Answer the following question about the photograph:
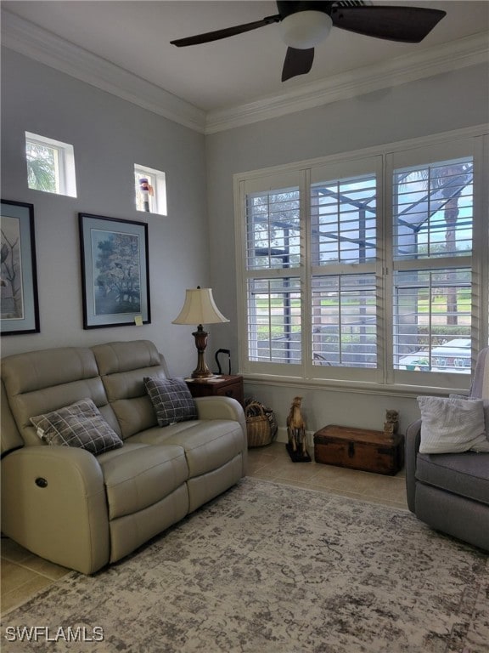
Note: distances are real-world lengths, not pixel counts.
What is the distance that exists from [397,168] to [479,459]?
226 centimetres

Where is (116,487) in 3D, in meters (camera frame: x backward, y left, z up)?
(-2.31, 0.64, -0.81)

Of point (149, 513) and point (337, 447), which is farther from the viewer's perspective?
point (337, 447)

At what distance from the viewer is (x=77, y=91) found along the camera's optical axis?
3.31 meters

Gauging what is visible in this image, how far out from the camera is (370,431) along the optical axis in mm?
3809

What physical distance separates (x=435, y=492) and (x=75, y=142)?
10.7 feet

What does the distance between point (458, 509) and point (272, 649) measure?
4.00 feet

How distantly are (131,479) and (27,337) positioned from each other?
1.25 m

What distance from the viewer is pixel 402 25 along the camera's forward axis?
7.46 feet

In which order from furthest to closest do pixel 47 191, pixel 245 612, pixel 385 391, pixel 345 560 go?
pixel 385 391 → pixel 47 191 → pixel 345 560 → pixel 245 612

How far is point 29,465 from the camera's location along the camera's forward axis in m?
2.39

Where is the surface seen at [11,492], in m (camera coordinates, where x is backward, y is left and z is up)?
(-2.48, 1.26, -0.90)

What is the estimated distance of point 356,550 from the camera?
2.44 m

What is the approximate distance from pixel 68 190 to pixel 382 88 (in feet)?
8.36

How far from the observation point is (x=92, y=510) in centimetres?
221

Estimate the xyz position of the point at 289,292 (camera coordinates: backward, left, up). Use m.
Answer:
(-4.14, -0.41, 0.31)

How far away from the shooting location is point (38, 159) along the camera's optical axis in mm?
3133

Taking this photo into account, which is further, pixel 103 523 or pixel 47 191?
pixel 47 191

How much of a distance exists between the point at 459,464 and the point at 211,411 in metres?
1.70

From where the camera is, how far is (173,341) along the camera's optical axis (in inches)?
166

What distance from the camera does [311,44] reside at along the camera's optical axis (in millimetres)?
2381

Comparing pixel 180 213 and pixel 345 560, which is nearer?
pixel 345 560

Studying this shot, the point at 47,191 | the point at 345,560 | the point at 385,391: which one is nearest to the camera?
the point at 345,560
